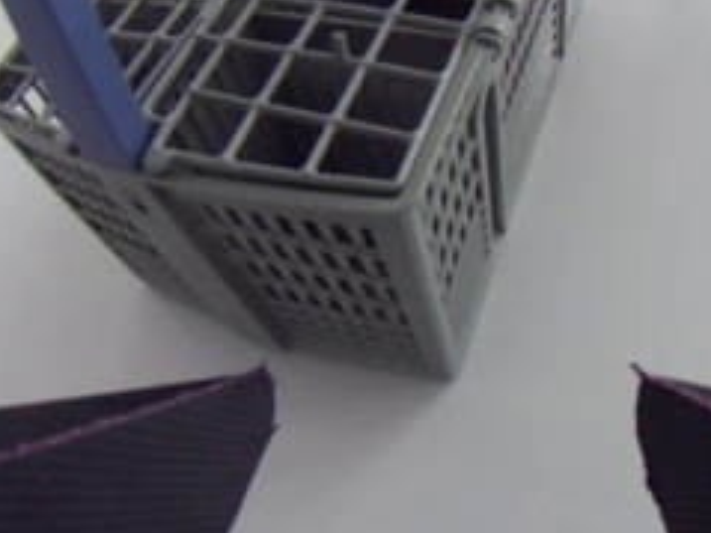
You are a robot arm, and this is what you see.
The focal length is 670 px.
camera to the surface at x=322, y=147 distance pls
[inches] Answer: Roughly 5.6 inches.
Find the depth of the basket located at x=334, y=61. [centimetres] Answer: 15.3 centimetres or so.
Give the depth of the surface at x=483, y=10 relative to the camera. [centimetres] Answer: 15.2 centimetres from the camera.
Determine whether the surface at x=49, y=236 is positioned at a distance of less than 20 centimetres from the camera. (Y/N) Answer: N
